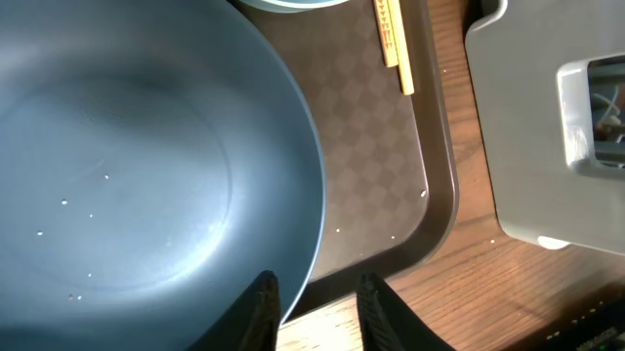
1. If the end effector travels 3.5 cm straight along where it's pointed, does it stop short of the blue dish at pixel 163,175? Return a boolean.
True
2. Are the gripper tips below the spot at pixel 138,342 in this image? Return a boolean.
False
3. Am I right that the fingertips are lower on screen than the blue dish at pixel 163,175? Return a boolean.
True
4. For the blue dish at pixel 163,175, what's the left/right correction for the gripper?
Left by 8.1 cm
